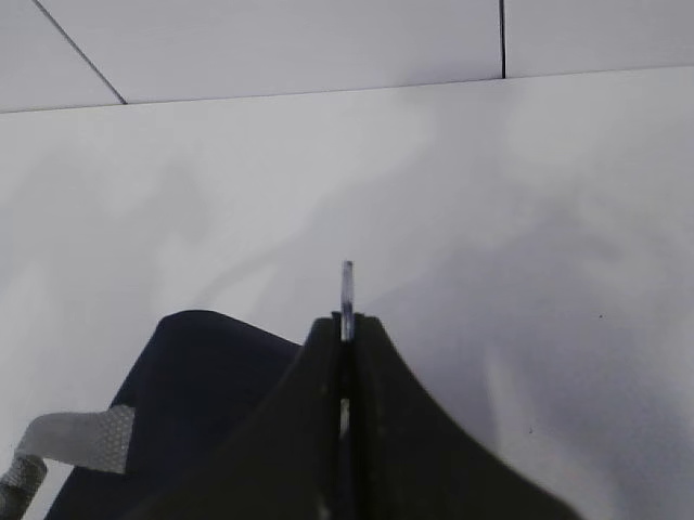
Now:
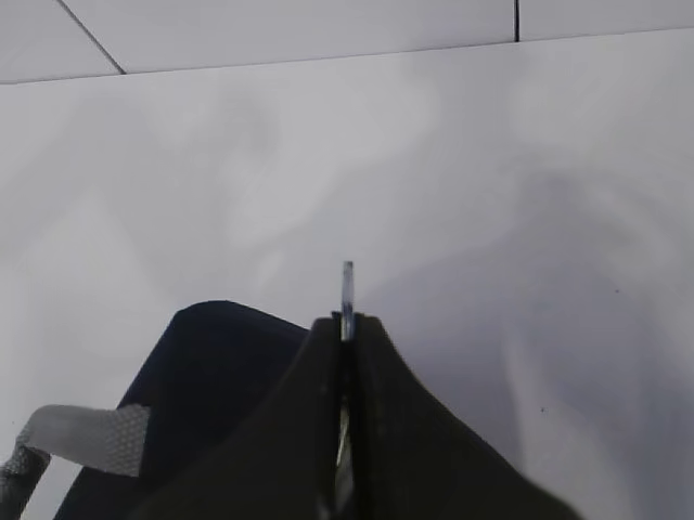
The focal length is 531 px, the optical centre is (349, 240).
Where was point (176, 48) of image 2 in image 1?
[176, 80]
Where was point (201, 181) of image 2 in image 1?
[198, 209]
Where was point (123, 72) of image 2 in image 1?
[124, 102]
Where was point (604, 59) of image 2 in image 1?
[588, 94]
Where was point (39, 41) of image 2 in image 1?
[43, 72]
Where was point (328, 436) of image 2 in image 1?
on the gripper
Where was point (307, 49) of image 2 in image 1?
[303, 82]
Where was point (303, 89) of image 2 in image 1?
[299, 120]
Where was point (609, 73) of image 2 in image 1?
[594, 108]
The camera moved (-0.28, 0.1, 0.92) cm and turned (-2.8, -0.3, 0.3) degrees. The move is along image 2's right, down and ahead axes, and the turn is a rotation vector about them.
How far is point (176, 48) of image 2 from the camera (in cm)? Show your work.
Same point in image 1: (176, 80)
Lens distortion: small
With the camera's turn undone = (176, 80) rotated by (2.8, 0.3, -0.3) degrees = (175, 52)
Shift in y = 52 - 48 = 4 px, too small to triangulate
Depth by eye ≈ 52.7 cm
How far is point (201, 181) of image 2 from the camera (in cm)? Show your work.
Same point in image 1: (198, 209)
Lens distortion: small
With the camera's turn undone = (198, 209) rotated by (2.8, 0.3, -0.3) degrees = (200, 184)
Shift in y = 184 - 181 = 3 px, too small to triangulate
Depth by eye ≈ 47.4 cm
